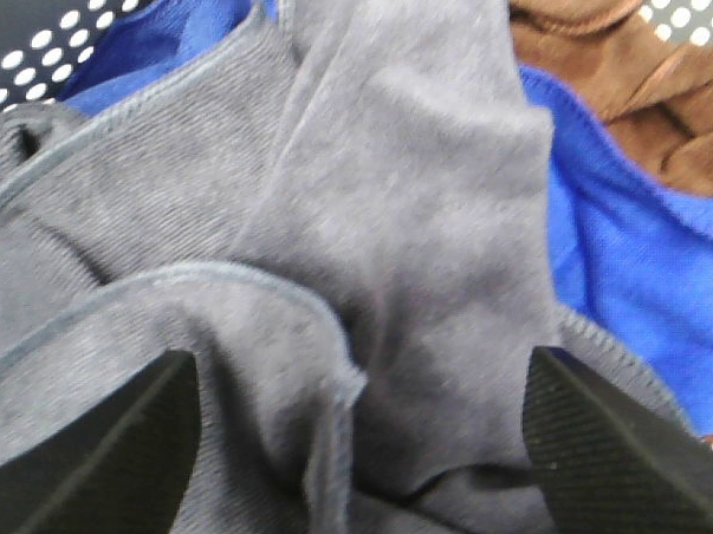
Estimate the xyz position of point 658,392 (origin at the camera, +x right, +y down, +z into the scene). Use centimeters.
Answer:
(9.4, 3.9, 18.4)

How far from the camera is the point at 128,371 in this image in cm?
15.5

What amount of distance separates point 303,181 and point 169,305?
0.05 m

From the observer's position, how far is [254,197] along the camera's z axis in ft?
0.57

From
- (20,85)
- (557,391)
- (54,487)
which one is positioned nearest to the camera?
(54,487)

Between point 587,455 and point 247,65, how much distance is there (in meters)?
0.13

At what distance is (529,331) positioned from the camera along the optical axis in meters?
0.19

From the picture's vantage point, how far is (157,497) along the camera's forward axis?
101 millimetres

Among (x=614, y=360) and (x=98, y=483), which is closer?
(x=98, y=483)

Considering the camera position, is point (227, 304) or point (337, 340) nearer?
point (337, 340)

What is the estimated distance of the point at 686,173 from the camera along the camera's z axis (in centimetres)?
21.6

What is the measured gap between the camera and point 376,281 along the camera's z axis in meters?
0.17

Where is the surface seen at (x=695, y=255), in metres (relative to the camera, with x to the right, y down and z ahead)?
(0.112, -0.004, 0.193)

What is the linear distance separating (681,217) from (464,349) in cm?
8.2

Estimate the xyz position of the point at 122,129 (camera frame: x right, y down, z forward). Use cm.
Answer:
(-6.3, -3.7, 15.6)

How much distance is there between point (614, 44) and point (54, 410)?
0.22 m

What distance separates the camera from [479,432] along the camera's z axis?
0.17 metres

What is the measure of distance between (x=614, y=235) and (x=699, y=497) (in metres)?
0.16

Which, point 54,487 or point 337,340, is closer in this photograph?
point 54,487

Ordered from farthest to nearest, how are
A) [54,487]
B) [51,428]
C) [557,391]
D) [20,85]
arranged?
1. [20,85]
2. [51,428]
3. [557,391]
4. [54,487]

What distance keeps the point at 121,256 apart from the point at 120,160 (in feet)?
0.09

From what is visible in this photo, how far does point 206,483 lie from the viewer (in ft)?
0.47

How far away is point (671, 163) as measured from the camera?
0.22m
